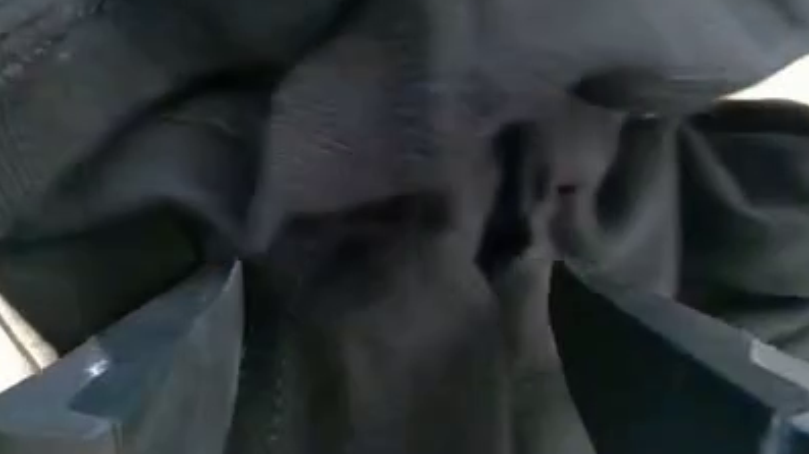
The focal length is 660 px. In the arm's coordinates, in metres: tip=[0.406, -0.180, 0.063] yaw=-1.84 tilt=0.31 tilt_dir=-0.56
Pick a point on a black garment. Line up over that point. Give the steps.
Black garment: pixel (378, 110)
Spot straight below the gripper: (413, 283)
Gap right in the picture: about -0.010 m
Gap up in the picture: about 0.027 m
Picture right, in the arm's axes = (cos(yaw), sin(yaw)) = (cos(-1.84), sin(-1.84)) = (-0.266, -0.964)
Picture up, in the arm's axes = (-sin(yaw), cos(yaw)) = (0.964, -0.266)
Move = gap right * picture right + gap up * picture up = -0.010 * (-0.266, -0.964) + 0.027 * (0.964, -0.266) = (0.029, 0.002) m
New position = tip + move = (0.406, -0.180) + (0.029, 0.002) = (0.435, -0.178) m
Length of the move = sqrt(0.029^2 + 0.002^2) = 0.029 m
Lined up before moving (within 0.02 m)? 0.029 >= 0.02, so no
